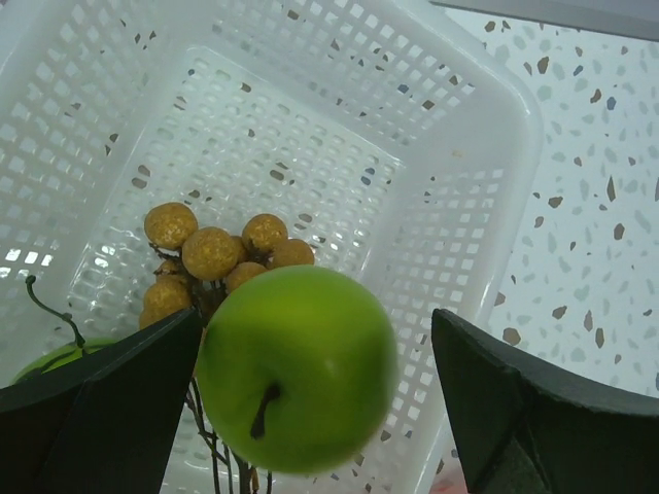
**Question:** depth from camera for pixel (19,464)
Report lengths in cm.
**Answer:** 6.3

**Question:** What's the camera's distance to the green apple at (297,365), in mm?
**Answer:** 121

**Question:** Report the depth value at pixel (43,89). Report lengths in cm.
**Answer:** 17.8

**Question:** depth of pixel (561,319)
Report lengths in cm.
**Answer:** 38.6

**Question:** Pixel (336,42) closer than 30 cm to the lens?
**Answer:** yes

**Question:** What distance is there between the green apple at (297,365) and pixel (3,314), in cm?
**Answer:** 18.4

